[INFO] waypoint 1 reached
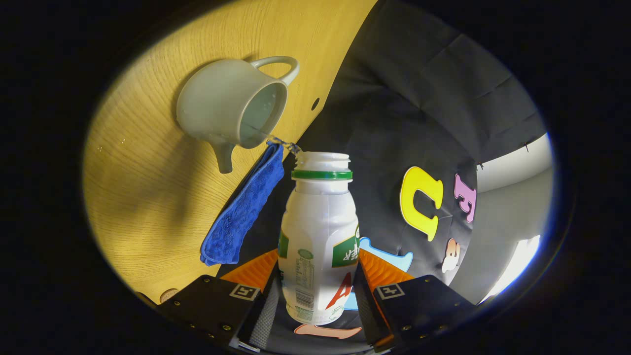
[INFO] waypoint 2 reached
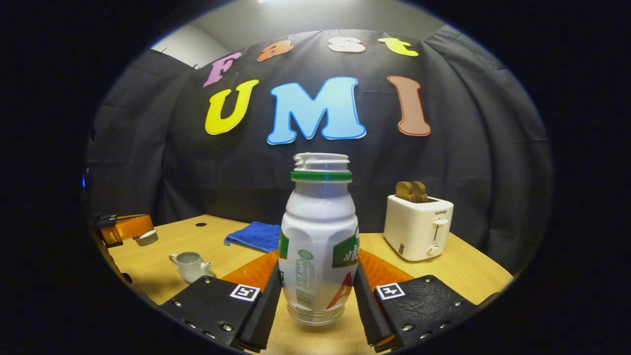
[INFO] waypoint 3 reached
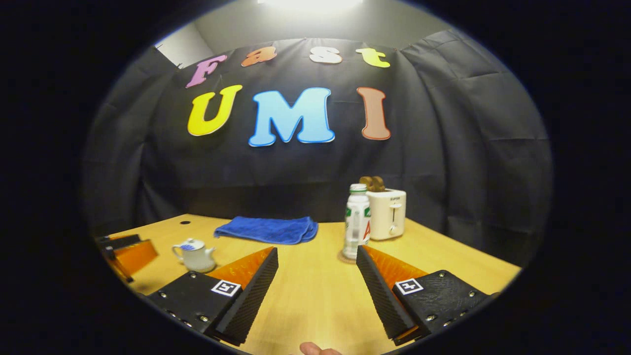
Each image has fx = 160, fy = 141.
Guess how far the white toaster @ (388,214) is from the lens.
420 mm
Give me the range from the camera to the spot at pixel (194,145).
597 mm
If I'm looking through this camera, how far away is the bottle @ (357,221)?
332 mm
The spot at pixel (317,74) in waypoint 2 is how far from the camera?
519 mm
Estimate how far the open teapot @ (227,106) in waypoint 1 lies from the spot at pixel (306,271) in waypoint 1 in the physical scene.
115 mm
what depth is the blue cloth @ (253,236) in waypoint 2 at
449 mm
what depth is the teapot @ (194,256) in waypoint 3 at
207 mm
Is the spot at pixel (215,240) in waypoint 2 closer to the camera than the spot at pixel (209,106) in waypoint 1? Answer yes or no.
No
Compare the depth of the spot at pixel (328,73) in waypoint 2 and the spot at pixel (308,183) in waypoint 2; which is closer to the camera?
The spot at pixel (308,183) in waypoint 2
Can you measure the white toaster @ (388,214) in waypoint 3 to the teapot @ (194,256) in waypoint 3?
501 mm
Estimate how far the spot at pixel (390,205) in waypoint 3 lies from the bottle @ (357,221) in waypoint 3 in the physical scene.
151 mm
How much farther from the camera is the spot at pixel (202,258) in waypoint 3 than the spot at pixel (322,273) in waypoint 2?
141 mm
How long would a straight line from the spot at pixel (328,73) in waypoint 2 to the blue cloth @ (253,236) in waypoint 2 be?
752 mm
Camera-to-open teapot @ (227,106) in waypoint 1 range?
64 mm
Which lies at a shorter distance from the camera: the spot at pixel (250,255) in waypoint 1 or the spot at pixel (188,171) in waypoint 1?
The spot at pixel (188,171) in waypoint 1
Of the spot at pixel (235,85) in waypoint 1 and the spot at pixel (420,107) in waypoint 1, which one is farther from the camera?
The spot at pixel (420,107) in waypoint 1
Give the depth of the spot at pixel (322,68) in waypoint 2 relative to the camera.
516 mm
